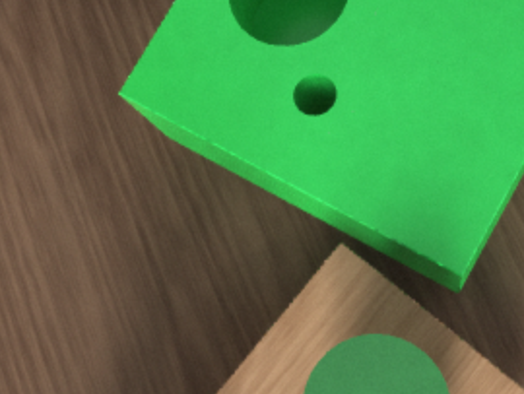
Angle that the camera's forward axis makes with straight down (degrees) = 18
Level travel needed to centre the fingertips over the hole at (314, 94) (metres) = 0.11
